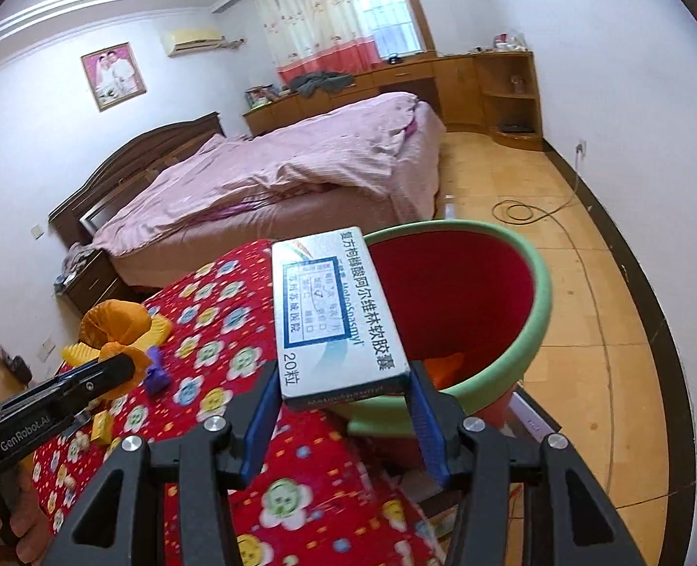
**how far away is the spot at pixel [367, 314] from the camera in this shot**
around 0.12 meters

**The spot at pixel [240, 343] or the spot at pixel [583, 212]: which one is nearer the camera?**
the spot at pixel [240, 343]

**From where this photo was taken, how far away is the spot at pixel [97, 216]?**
around 1.59 meters

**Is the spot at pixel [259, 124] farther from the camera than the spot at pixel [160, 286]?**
yes

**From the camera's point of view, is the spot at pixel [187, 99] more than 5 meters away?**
no

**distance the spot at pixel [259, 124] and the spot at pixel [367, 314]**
around 3.79 meters

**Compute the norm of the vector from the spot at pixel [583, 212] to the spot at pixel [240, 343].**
around 1.61 meters

